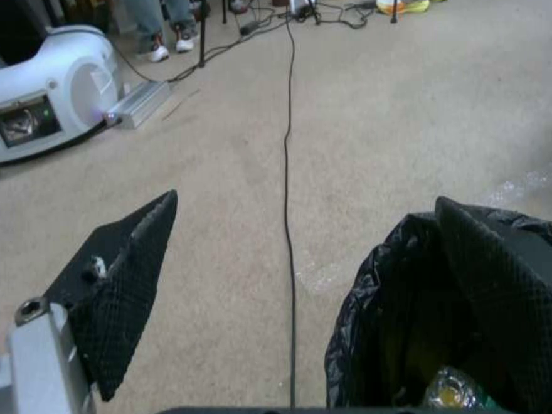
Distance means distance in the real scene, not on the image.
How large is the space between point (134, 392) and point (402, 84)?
1.029m

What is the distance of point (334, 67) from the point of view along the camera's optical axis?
48.34 inches

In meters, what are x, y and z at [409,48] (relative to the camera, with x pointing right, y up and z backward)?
(0.544, 0.483, -1.256)

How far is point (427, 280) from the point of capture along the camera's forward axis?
289 millimetres

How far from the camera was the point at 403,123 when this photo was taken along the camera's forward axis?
2.963ft

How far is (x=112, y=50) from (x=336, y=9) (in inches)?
46.64

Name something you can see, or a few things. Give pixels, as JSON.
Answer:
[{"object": "small clear bottle", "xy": [449, 388]}]

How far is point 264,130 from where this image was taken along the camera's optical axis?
0.974m

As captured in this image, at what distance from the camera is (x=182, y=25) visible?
153.1 centimetres

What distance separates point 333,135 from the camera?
0.909 m

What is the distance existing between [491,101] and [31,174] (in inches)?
57.31

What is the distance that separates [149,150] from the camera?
98.6cm

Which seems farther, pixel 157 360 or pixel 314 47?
pixel 314 47

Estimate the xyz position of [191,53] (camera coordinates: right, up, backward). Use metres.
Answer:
(-0.432, 0.583, -1.550)

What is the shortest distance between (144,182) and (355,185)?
58.3 centimetres

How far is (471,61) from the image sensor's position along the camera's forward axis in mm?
1118

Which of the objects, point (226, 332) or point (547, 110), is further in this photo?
point (547, 110)

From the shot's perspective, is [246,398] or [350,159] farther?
[350,159]
